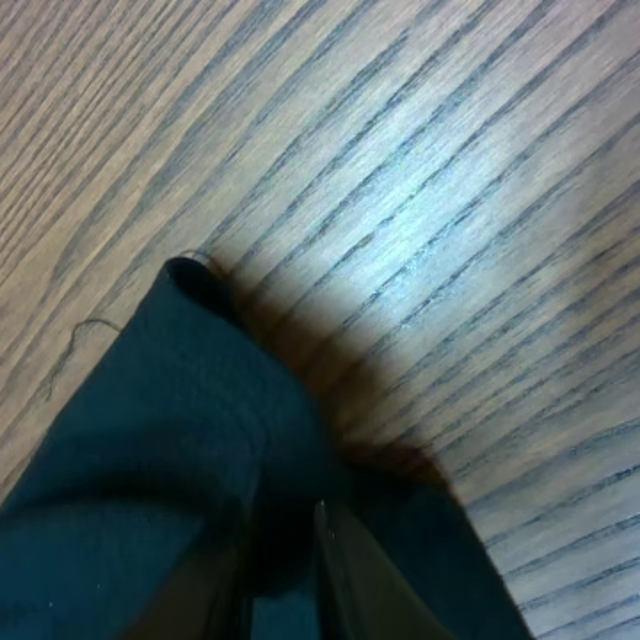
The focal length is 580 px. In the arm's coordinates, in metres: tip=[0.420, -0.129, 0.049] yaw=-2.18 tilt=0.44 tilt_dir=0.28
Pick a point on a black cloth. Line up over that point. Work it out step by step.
Black cloth: pixel (164, 427)
Going straight down, the gripper lands at: (358, 422)
Gap right in the picture: about -0.053 m
Gap up in the picture: about -0.006 m
Picture right, in the arm's axes = (cos(yaw), sin(yaw)) = (cos(-2.18), sin(-2.18)) = (-0.572, -0.820)
Picture up, in the arm's axes = (-sin(yaw), cos(yaw)) = (0.820, -0.572)
Move = gap right * picture right + gap up * picture up = -0.053 * (-0.572, -0.820) + (-0.006) * (0.820, -0.572) = (0.025, 0.047) m
New position = tip + move = (0.420, -0.129) + (0.025, 0.047) = (0.445, -0.082) m
Length of the move = sqrt(0.025^2 + 0.047^2) = 0.053 m
Lined up before moving (within 0.02 m)? 0.053 >= 0.02, so no
